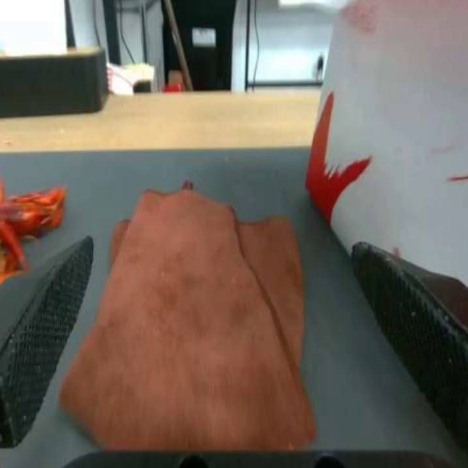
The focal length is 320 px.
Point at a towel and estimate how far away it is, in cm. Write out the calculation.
Pixel: (201, 312)
Opposite edges: (96, 316), (303, 317)
Span in pixels = sqrt((303 - 96)^2 + (317 - 316)^2) = 207 px
True span ≈ 14.3 cm
Distance = focal length * true span / span in pixels = 320 * 14.3 / 207 = 22.1 cm
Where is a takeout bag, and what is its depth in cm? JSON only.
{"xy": [420, 149], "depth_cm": 18.7}
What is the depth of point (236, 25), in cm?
244.3
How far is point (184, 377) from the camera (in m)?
0.182
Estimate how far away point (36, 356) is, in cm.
8.5
